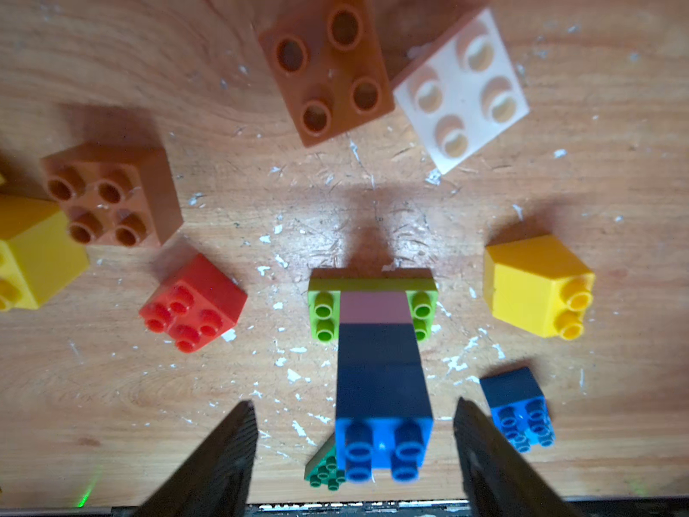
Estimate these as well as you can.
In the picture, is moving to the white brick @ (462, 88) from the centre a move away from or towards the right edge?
towards
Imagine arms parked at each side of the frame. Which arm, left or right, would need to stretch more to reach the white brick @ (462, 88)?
left
